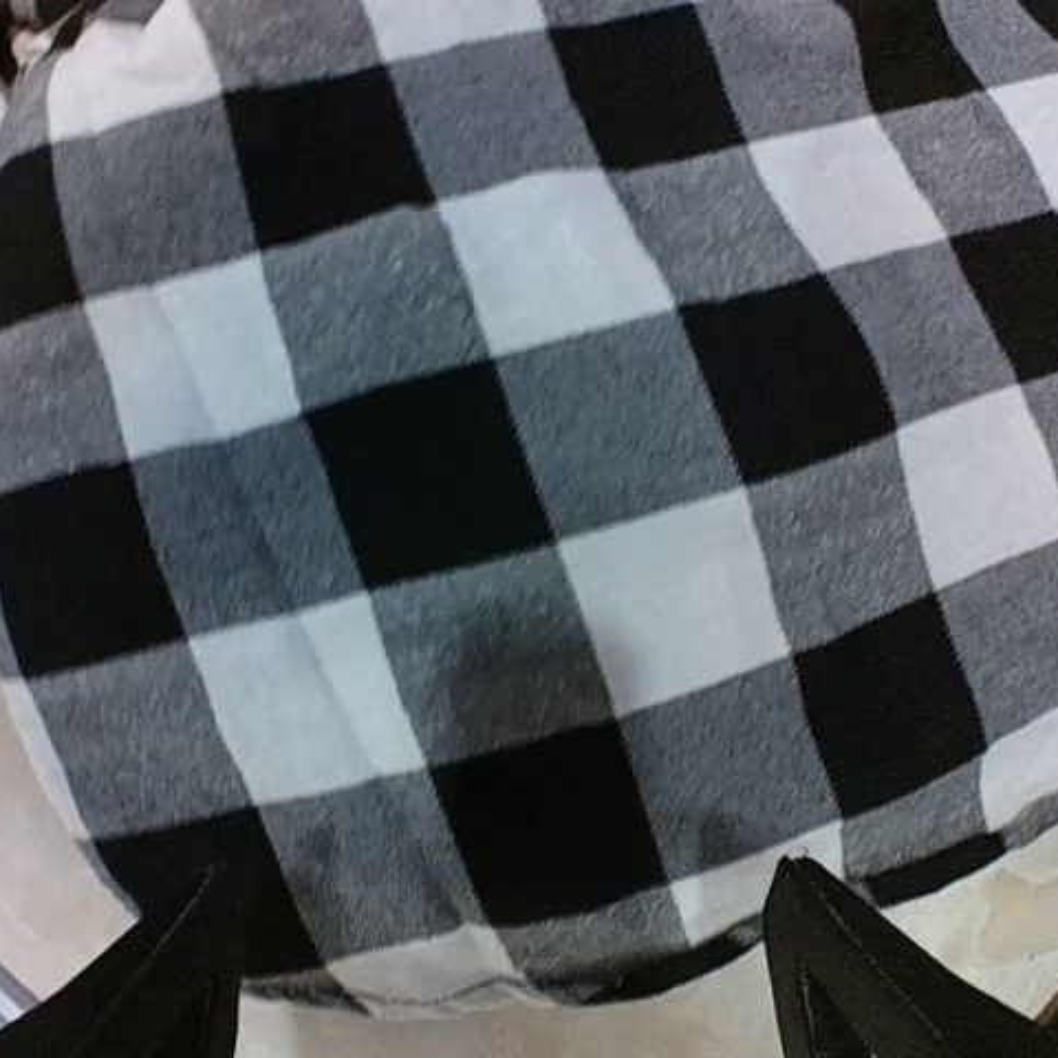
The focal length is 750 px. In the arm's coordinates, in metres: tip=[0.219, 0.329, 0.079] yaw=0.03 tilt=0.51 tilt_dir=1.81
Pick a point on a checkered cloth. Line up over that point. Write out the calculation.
Checkered cloth: at (558, 461)
Going straight down, the gripper lands at: (533, 797)
Error right in the picture: about 0.007 m
Error up in the picture: about 0.070 m
Picture right, in the arm's axes = (cos(yaw), sin(yaw)) = (cos(0.03), sin(0.03)) = (1.000, 0.030)
Picture up, in the arm's axes = (-sin(yaw), cos(yaw)) = (-0.030, 1.000)
Move = error right * picture right + error up * picture up = 0.007 * (1.000, 0.030) + 0.070 * (-0.030, 1.000) = (0.005, 0.070) m
New position = tip + move = (0.219, 0.329) + (0.005, 0.070) = (0.224, 0.399) m
Distance to move = sqrt(0.005^2 + 0.070^2) = 0.070 m
Lined up to begin with (within 0.02 m)? 0.070 >= 0.02, so no
